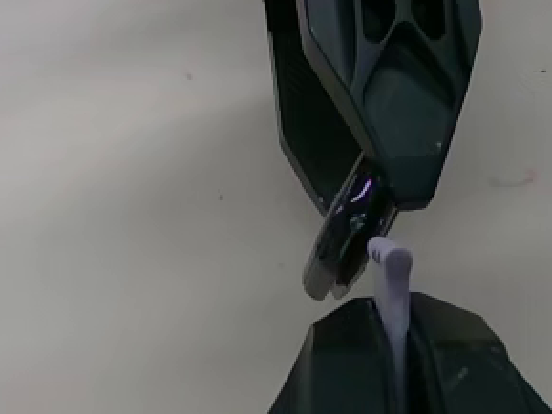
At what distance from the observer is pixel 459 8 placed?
114 mm

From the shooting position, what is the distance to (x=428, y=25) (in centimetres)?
11.4

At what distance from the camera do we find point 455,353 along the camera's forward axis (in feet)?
0.243

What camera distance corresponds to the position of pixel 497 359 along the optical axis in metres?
0.073

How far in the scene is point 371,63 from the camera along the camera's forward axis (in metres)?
0.110

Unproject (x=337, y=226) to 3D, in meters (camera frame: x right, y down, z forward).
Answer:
(0.010, 0.003, 0.125)

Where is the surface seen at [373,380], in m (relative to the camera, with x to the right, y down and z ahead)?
(0.009, 0.017, 0.071)

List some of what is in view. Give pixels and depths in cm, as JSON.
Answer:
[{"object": "pale strap", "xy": [392, 290], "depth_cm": 8.9}]

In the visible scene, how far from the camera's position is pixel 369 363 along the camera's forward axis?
0.243ft

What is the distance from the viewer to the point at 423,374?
0.074m

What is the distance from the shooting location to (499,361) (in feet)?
0.240
